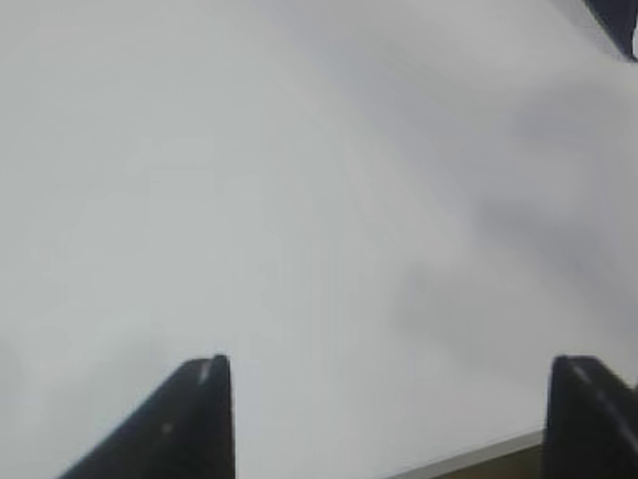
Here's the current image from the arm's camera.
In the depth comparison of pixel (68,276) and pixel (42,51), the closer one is pixel (68,276).
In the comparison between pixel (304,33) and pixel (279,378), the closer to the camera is pixel (279,378).
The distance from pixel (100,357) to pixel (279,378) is 8 centimeters.
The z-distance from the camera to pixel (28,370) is 37 centimeters.
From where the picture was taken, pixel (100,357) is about 37 centimeters away.
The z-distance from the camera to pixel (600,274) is 38 centimeters.
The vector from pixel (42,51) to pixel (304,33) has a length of 14 centimeters.
